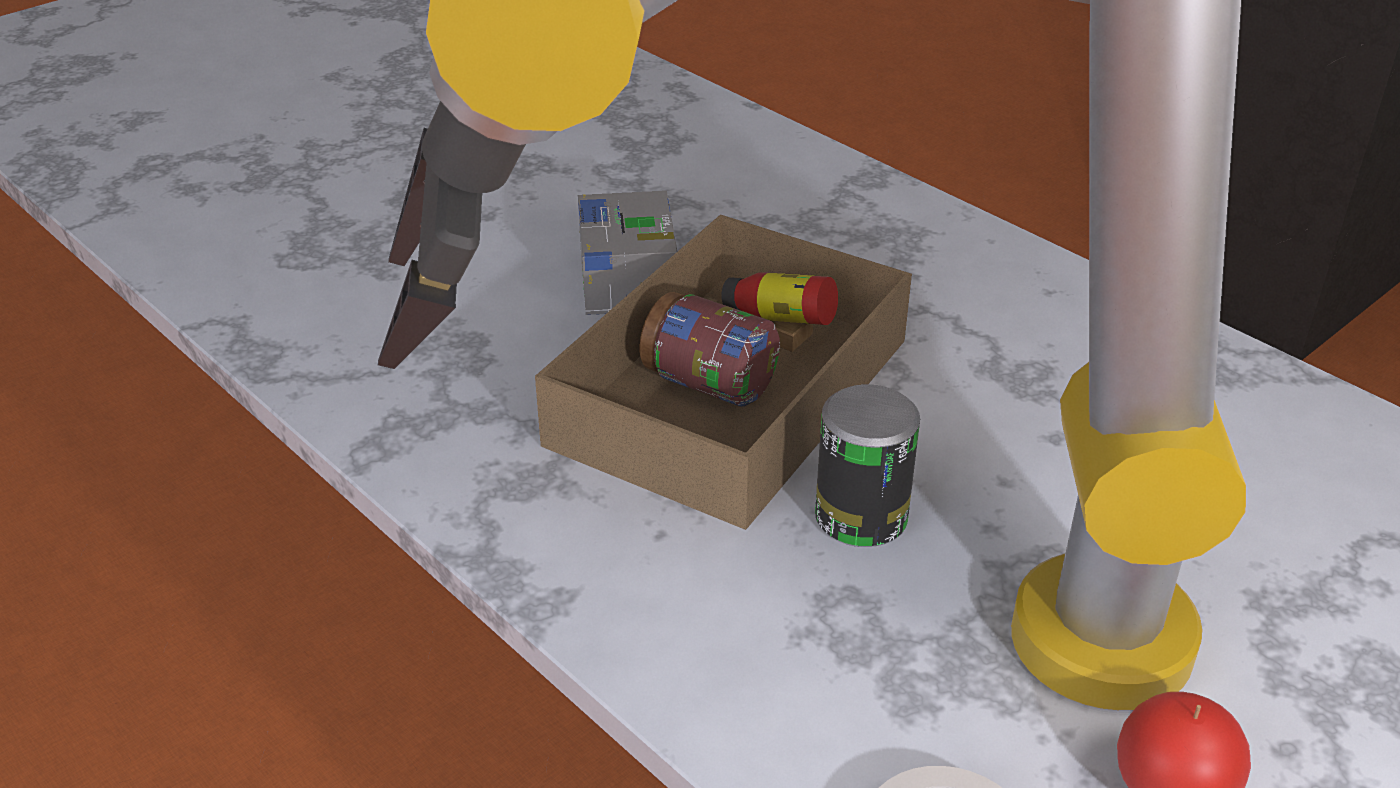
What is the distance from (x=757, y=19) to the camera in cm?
368.2

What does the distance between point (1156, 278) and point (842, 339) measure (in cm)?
54.6

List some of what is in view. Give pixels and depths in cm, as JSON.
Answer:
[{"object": "jar", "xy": [710, 347], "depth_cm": 123.8}, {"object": "can", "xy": [866, 465], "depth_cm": 108.7}]

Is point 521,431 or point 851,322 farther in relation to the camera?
point 851,322

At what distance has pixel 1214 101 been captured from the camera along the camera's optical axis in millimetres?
767

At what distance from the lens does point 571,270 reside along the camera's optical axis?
1456 mm

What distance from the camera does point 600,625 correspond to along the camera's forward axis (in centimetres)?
107.7

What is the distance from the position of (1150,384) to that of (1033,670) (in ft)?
0.850

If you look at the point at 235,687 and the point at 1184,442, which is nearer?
the point at 1184,442

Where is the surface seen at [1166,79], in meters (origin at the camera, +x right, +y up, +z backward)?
(0.241, 0.162, -0.753)

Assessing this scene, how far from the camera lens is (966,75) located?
3.431 m

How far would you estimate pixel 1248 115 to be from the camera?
2401 millimetres

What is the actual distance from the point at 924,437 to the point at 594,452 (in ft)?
0.928

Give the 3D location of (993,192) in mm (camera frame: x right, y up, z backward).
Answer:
(602, 414, -2999)

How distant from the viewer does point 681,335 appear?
4.101 ft

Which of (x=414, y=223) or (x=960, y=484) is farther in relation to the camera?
(x=960, y=484)

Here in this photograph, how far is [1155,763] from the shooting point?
2.979ft

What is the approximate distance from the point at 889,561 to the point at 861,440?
11.3 cm
